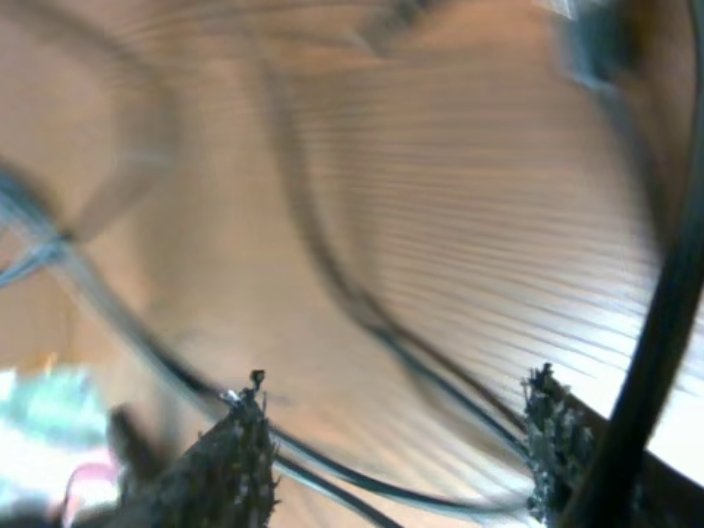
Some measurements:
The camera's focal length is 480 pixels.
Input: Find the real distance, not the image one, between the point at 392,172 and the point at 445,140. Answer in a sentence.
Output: distance from the point at 392,172 to the point at 445,140 is roughly 0.030 m
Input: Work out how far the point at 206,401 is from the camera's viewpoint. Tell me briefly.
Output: The point at 206,401 is at a depth of 0.400 m.
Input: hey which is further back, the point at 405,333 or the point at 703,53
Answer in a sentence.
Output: Between the point at 405,333 and the point at 703,53, the more distant from the lens is the point at 405,333.
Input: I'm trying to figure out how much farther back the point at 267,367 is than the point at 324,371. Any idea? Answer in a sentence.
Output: The point at 267,367 sits deeper in the scene than the point at 324,371, by 0.052 m.
